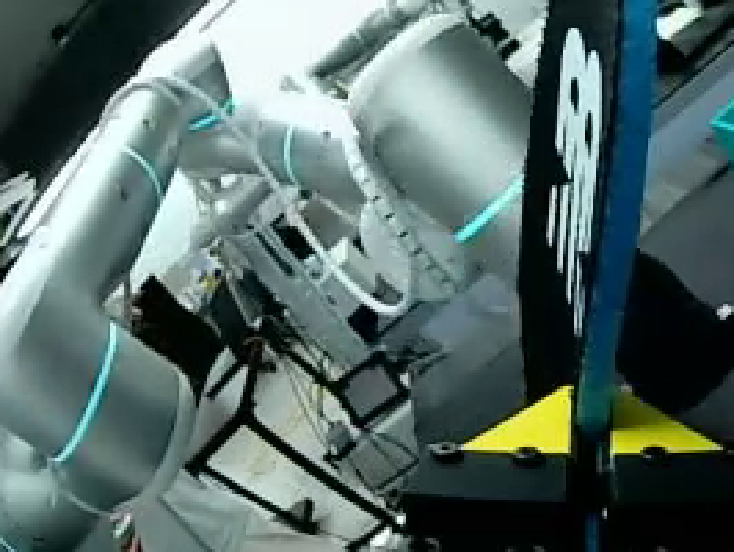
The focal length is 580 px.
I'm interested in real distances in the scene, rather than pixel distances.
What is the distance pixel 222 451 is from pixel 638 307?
4.358m

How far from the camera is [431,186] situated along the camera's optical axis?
0.331 m

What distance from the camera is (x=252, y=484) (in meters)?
3.409

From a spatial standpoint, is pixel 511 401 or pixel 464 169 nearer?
pixel 464 169

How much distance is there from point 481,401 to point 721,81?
96.7 centimetres

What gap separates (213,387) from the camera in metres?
2.322

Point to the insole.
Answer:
[589, 189]

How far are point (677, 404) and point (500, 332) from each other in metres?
0.680

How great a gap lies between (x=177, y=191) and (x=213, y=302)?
2835 millimetres

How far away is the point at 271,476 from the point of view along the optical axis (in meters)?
3.275

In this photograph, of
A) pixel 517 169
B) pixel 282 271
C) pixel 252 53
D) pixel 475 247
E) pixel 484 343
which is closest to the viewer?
pixel 517 169

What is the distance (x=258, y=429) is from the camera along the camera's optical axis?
1.930 meters

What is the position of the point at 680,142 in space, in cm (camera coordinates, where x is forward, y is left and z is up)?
(118.7, -72.5, 31.0)

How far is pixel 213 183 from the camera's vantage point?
195.0 centimetres

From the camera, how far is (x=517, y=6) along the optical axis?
380.8 cm

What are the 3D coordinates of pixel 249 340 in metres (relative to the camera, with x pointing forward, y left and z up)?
(2.377, 0.498, -0.271)

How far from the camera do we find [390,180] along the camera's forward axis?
13.82 inches

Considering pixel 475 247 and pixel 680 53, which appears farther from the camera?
pixel 680 53
